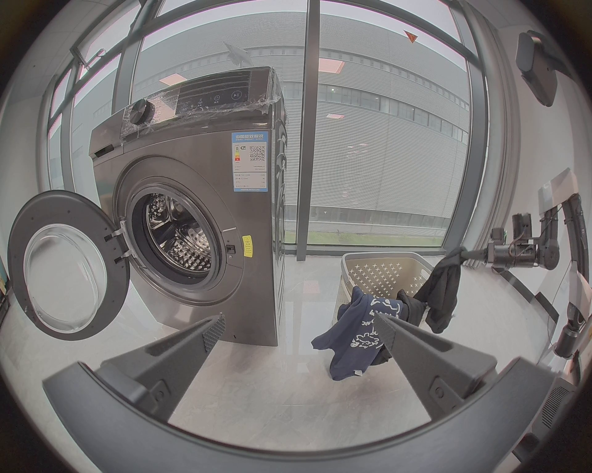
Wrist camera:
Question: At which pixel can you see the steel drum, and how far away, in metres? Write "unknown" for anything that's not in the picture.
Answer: (x=175, y=234), 0.643 metres

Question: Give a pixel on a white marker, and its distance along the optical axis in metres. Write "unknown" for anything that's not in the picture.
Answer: unknown

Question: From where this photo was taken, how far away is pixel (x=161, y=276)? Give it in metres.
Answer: ~0.414 metres

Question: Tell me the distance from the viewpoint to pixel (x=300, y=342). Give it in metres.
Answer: ~0.587 metres

